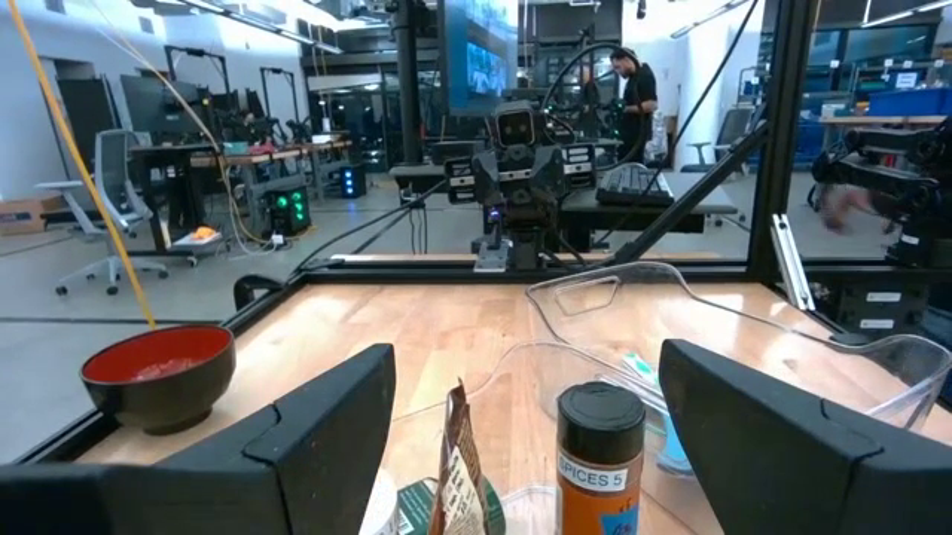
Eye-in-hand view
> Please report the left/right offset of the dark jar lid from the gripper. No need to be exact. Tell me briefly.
2 in to the right, roughly.
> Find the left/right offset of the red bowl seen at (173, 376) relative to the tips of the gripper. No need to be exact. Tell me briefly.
Probably 10 in to the left.
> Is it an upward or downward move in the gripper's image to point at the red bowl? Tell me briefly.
That's a move down.
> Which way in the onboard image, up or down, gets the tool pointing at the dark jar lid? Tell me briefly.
It's down.
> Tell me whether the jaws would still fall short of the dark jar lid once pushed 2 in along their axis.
yes
